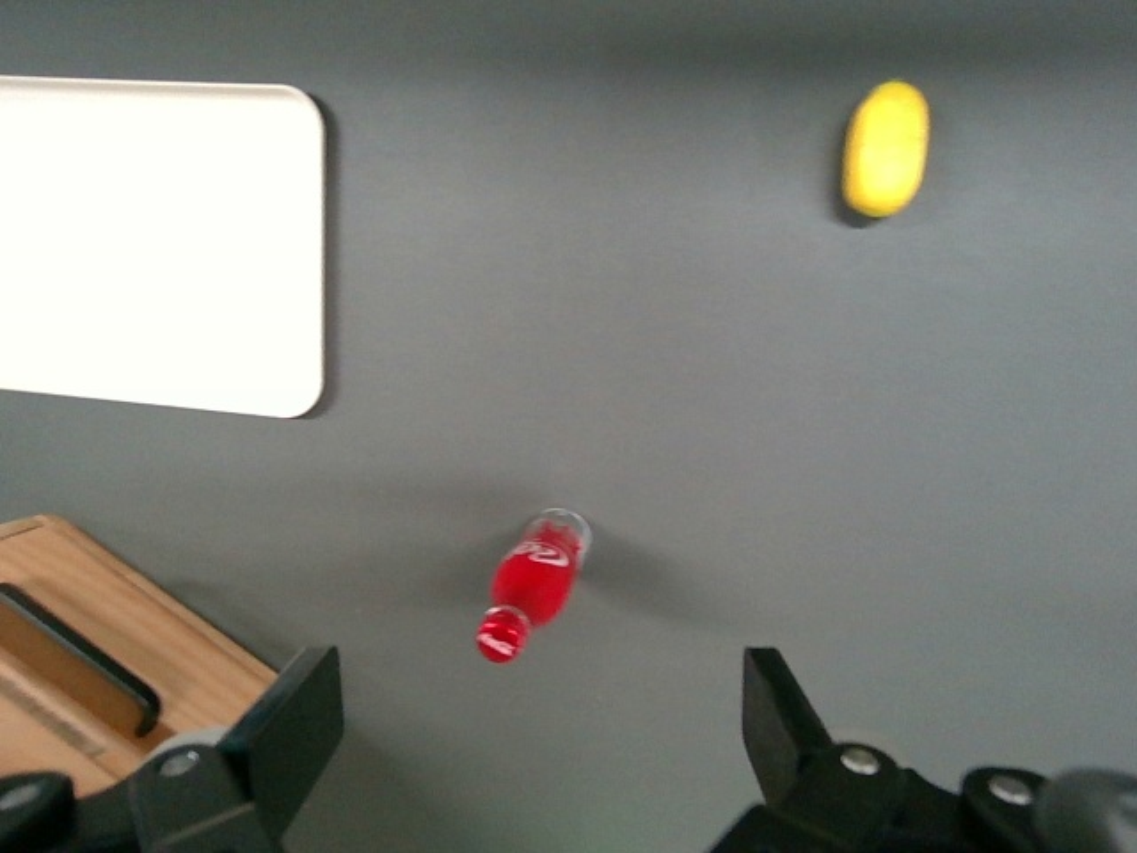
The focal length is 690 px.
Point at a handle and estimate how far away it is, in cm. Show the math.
Location: (13, 596)
Endpoints: (12, 584), (155, 722)
Apparent span = sqrt((155 - 12)**2 + (722 - 584)**2) = 199 px
Real span ~ 15.9 cm
Depth = focal length * real span / apparent span = 690 * 15.9 / 199 = 55.1 cm
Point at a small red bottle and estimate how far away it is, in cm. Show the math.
Location: (535, 576)
Endpoints: (498, 569), (566, 603)
Apparent span = sqrt((566 - 498)**2 + (603 - 569)**2) = 76 px
Real span ~ 5.2 cm
Depth = focal length * real span / apparent span = 690 * 5.2 / 76 = 47.2 cm
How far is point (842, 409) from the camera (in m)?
0.531
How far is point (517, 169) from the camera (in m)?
0.534
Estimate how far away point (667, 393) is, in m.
0.549
